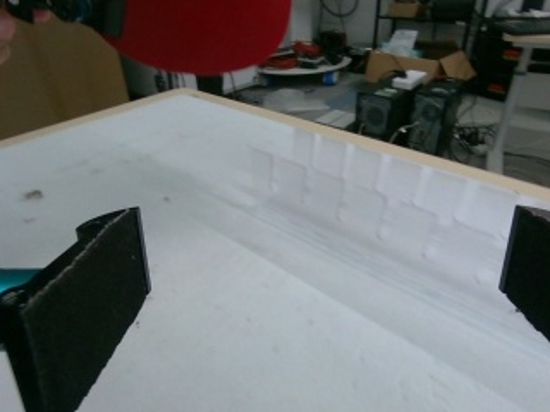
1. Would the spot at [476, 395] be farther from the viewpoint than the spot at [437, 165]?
no
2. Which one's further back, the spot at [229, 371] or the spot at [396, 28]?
That would be the spot at [396, 28].
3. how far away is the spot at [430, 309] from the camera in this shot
Its depth is about 11 in.
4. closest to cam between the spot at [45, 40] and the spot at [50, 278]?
Pretty sure it's the spot at [50, 278].
